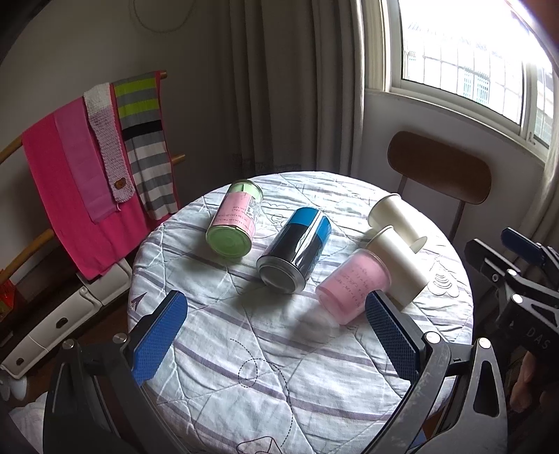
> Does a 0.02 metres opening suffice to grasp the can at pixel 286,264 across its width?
no
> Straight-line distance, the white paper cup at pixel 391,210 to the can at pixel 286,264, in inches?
7.2 inches
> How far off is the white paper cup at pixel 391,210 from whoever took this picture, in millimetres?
That's 285 millimetres.
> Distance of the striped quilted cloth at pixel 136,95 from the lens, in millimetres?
That's 661 millimetres.
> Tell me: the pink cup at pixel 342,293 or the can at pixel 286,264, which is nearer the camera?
That's the pink cup.
